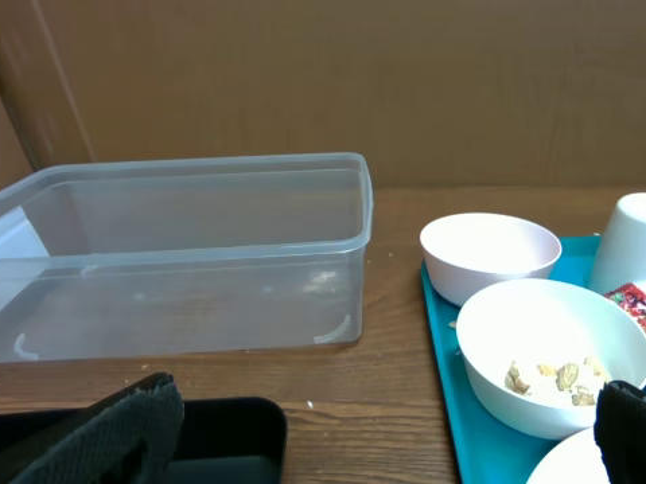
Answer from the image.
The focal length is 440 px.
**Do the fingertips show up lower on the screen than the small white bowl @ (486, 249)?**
yes

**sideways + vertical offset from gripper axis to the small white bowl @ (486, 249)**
right by 93 millimeters, then down by 119 millimeters

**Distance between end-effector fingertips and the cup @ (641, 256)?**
325 millimeters

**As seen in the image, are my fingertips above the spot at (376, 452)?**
yes

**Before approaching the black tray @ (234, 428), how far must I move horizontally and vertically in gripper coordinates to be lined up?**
left by 90 millimeters, then down by 138 millimeters

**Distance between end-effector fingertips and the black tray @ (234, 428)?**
198 millimeters

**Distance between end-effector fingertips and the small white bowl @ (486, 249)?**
342 millimeters

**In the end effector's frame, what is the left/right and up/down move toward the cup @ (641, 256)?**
right by 202 millimeters, then down by 90 millimeters

